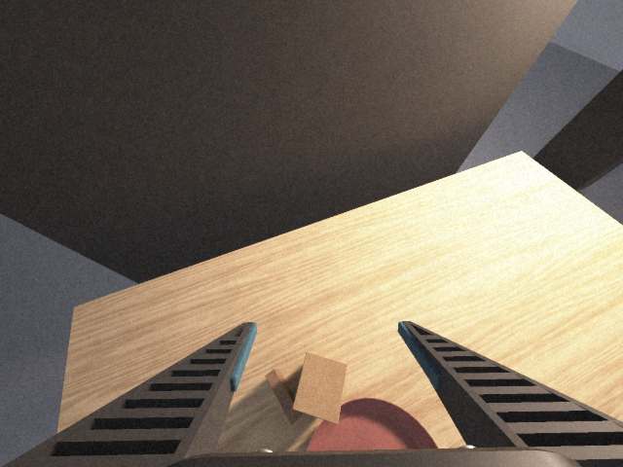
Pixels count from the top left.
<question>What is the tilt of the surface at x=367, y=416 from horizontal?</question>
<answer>3°</answer>
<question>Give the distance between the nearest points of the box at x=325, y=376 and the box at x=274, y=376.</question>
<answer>0.9 cm</answer>
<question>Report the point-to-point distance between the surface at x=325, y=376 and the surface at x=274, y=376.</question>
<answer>15.3 cm</answer>
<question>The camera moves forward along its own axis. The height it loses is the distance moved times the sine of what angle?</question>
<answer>59°</answer>
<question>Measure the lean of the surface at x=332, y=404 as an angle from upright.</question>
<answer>90°</answer>
